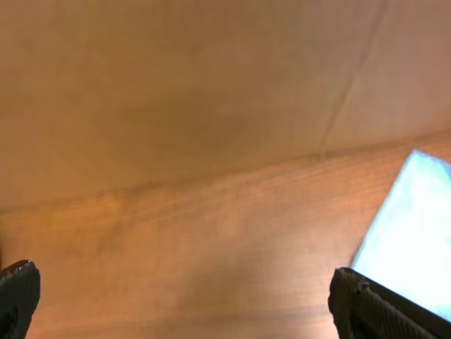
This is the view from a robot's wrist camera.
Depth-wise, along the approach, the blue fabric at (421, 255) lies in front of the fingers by 15.8 cm.
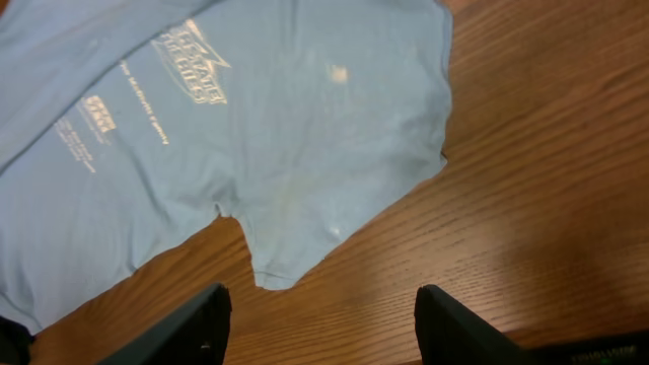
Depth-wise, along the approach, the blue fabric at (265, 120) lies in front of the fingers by 23.7 cm.
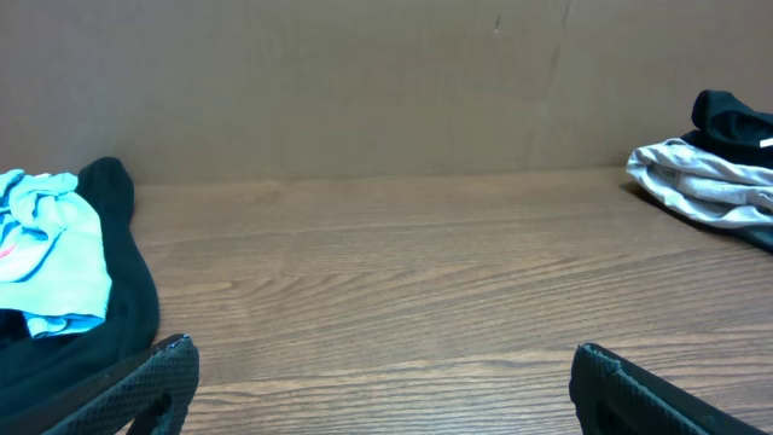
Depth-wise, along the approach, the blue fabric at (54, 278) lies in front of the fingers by 20.0 cm.
